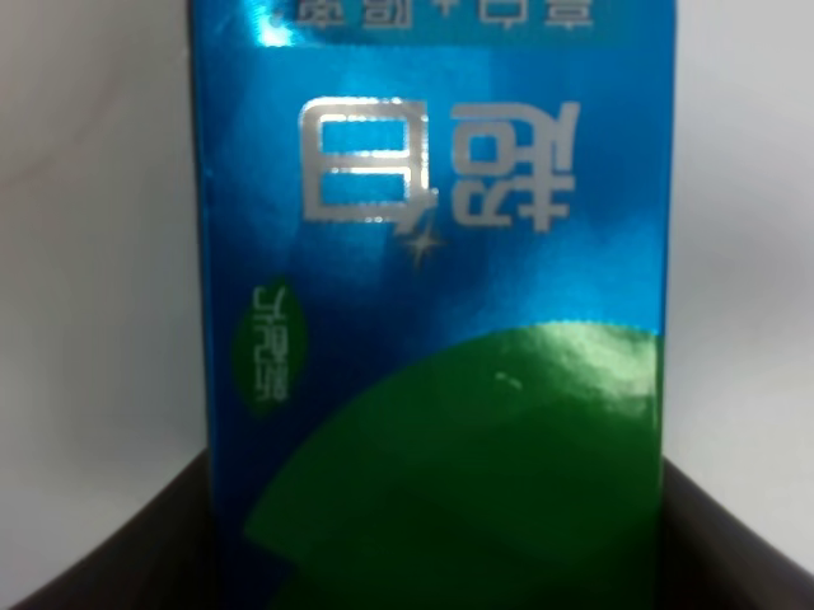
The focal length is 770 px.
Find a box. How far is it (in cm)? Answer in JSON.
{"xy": [431, 319], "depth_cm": 8.4}
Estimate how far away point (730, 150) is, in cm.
13.6
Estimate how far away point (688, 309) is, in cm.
13.9
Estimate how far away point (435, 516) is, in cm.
8.6
